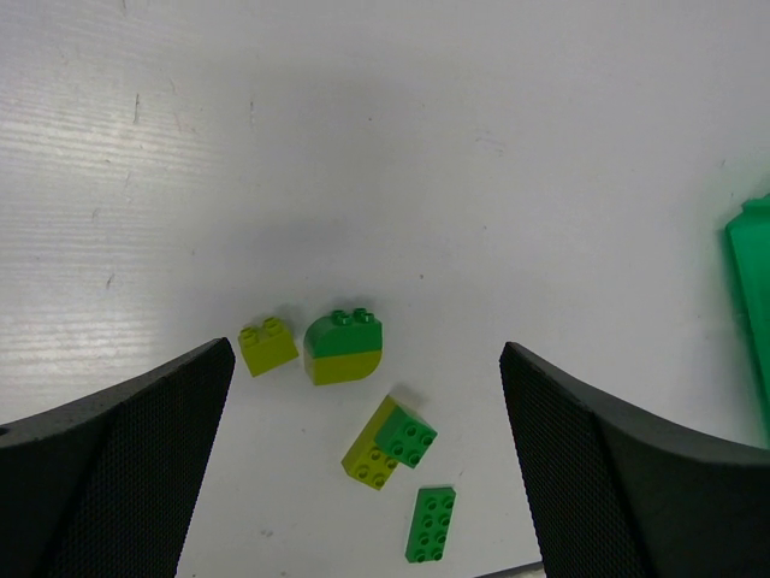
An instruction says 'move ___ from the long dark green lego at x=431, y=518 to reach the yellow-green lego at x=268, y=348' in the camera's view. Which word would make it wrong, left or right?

Right

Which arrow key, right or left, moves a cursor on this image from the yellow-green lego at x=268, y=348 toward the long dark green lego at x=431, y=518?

Right

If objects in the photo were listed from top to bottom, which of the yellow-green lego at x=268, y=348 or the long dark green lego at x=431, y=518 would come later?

The long dark green lego

